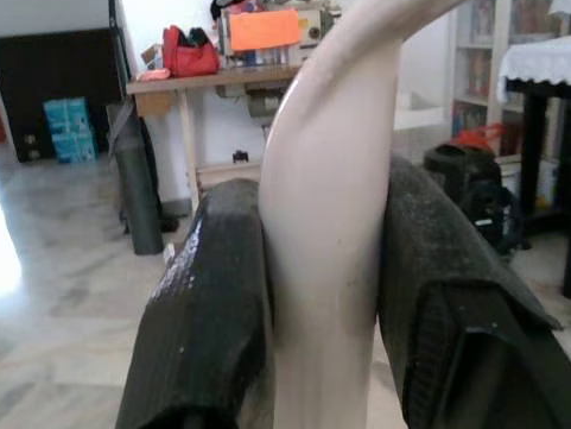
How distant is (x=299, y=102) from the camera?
6.7 cm

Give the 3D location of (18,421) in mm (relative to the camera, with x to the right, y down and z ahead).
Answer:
(-628, 485, 1117)

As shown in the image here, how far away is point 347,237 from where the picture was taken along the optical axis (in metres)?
0.073

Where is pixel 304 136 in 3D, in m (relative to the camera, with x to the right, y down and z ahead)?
(0.003, -0.011, 0.068)

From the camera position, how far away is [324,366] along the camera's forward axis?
88mm

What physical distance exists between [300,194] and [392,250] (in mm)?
16

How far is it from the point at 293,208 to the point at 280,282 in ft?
0.049

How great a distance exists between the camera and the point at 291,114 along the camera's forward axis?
6.8 centimetres

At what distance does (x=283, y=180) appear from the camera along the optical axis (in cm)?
7.1

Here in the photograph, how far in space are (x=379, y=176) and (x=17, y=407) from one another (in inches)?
53.73

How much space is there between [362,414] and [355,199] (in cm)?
5.6

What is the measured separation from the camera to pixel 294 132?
0.224 feet

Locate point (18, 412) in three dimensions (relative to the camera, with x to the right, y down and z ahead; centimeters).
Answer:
(-64.2, 47.6, 114.0)

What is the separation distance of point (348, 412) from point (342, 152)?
0.184 feet

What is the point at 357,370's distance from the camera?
9.3 centimetres

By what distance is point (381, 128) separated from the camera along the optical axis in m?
0.071

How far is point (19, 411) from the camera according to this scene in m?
1.144

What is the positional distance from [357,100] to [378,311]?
3.8 cm
